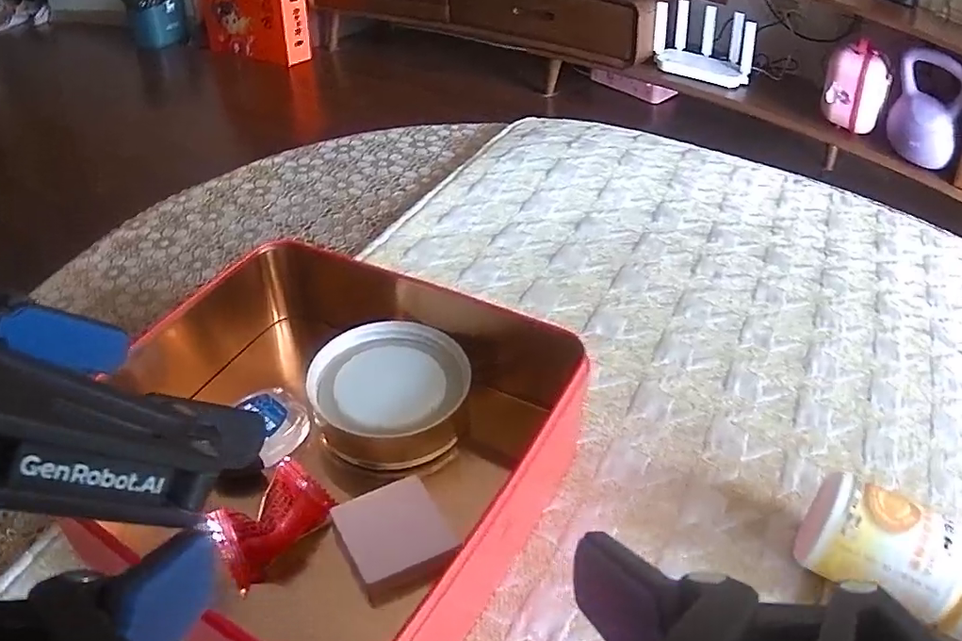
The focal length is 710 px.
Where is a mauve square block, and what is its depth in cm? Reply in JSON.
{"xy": [399, 536], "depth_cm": 27.7}
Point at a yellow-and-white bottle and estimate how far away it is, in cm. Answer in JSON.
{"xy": [911, 550], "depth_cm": 21.8}
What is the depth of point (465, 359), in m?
0.328
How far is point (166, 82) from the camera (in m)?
2.206
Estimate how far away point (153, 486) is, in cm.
14.3
